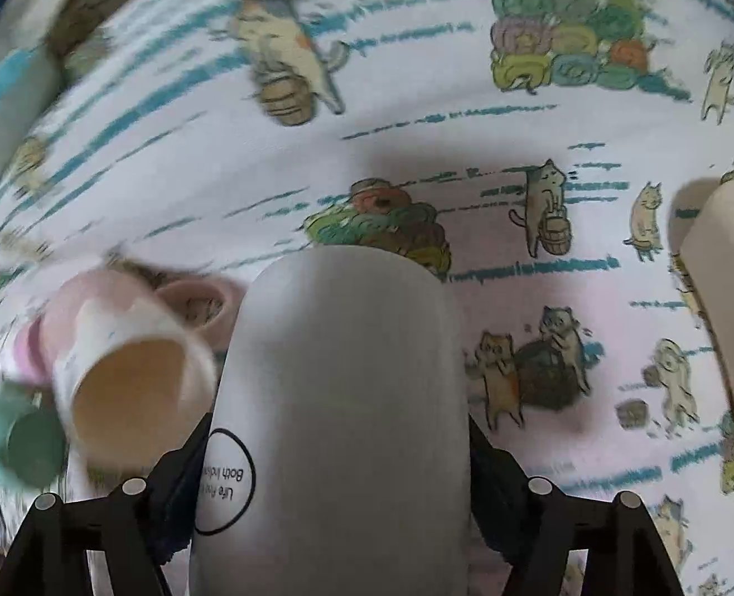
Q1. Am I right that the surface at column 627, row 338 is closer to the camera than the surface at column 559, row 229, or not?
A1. Yep.

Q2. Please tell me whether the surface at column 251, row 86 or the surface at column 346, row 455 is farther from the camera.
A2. The surface at column 251, row 86.

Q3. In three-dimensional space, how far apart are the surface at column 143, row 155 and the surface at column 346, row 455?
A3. 5.2 in.

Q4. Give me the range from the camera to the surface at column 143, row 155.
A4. 4.3 in.

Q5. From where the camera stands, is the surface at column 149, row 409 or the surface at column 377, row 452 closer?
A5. The surface at column 377, row 452.

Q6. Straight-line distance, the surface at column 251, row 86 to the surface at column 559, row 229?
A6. 6.0 in.

